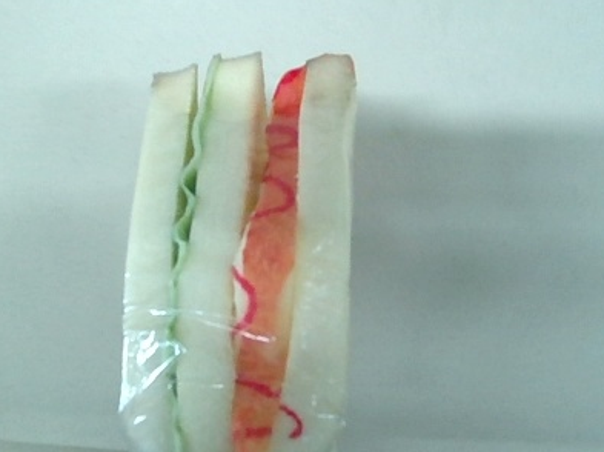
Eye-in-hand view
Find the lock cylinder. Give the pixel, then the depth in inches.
not in view
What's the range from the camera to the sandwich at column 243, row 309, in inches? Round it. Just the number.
4
